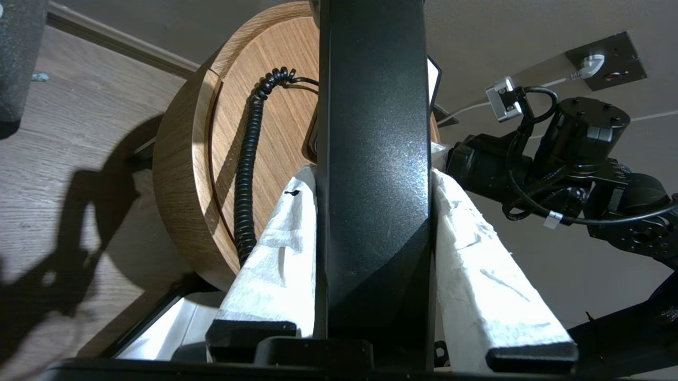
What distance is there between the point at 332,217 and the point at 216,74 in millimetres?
298

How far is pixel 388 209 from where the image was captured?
99 mm

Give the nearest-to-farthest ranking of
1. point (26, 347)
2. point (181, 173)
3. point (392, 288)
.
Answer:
point (392, 288), point (181, 173), point (26, 347)

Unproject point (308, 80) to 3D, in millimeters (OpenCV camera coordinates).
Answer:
(-38, -134, 408)

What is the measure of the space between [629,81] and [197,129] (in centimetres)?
93.7

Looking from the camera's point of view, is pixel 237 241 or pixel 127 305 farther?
pixel 127 305

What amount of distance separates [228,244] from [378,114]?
0.875 feet

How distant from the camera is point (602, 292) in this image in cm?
85.7

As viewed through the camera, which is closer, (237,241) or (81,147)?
(237,241)

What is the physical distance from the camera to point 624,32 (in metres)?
0.617

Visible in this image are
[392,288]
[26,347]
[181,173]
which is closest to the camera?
[392,288]

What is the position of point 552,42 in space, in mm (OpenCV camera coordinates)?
(403, -288, 651)

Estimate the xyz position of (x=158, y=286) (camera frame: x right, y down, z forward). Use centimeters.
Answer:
(-44.6, 22.5, 84.1)

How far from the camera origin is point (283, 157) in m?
0.391

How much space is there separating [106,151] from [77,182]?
8.8 cm

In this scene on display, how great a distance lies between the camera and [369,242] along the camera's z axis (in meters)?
0.097

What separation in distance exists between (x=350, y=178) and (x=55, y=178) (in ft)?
2.761

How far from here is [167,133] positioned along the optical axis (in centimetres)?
34.5

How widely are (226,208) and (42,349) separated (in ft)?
2.283

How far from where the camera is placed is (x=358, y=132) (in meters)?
0.103

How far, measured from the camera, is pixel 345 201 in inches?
3.88

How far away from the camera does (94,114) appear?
737 mm

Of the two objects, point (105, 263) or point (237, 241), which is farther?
point (105, 263)
